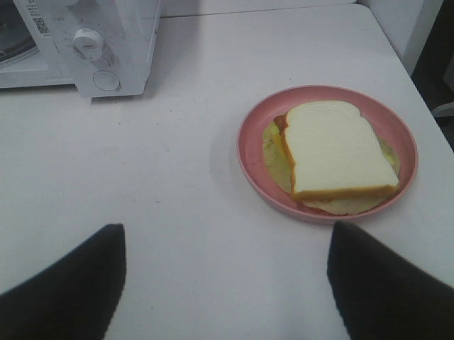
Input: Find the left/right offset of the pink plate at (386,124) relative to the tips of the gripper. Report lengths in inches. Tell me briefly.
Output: About 8.2 in right.
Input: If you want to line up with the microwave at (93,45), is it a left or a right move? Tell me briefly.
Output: Left, as far as I can tell.
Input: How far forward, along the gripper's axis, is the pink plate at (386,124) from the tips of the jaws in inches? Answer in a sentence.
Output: It's 13.0 in.
